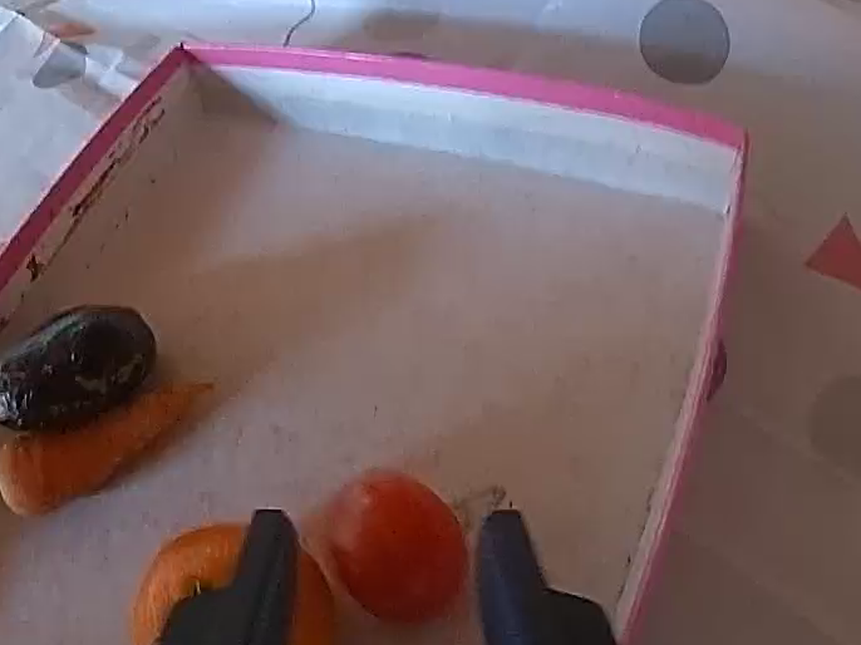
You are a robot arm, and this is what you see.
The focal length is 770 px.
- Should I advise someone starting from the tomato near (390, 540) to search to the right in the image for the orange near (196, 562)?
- No
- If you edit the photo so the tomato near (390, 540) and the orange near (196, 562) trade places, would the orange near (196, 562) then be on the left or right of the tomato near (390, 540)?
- Right
